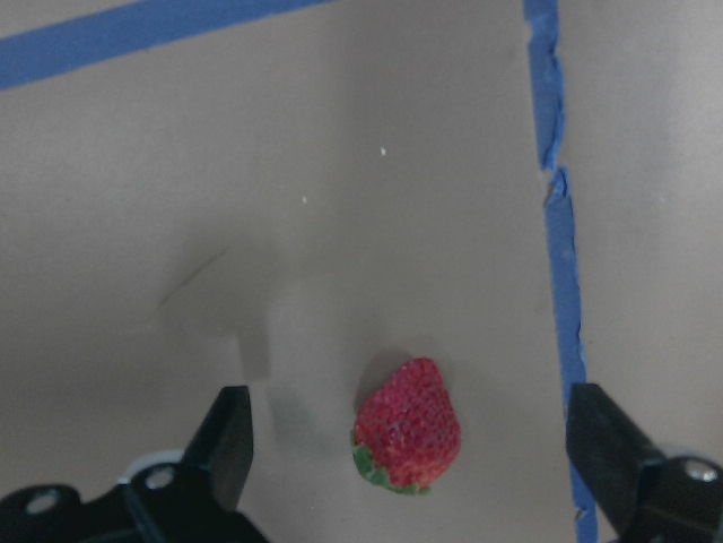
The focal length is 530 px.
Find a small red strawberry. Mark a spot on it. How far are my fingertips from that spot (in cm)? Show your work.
Where the fingertips would meet: at (408, 398), depth ≈ 15.9 cm
Small red strawberry: at (408, 428), depth ≈ 15.1 cm
Forward = object depth - fingertip depth = 15.1 - 15.9 = -0.8 cm
Right of the fingertips ≈ -0.1 cm
Down from the fingertips ≈ 0.7 cm
Total distance = √(forward² + right² + down²) = √((-0.8)² + (-0.1)² + 0.7²) = 1.1 cm
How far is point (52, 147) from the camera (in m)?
0.127
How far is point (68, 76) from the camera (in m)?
0.122
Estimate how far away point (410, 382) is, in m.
0.161
